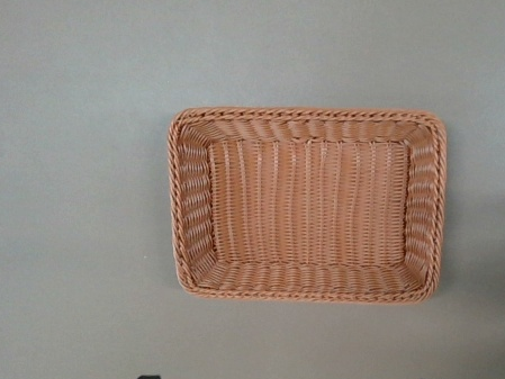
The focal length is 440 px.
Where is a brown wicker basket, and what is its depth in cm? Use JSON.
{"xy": [313, 205], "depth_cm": 60.7}
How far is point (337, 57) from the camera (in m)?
0.571
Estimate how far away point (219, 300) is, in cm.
64.5
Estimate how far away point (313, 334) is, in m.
0.651
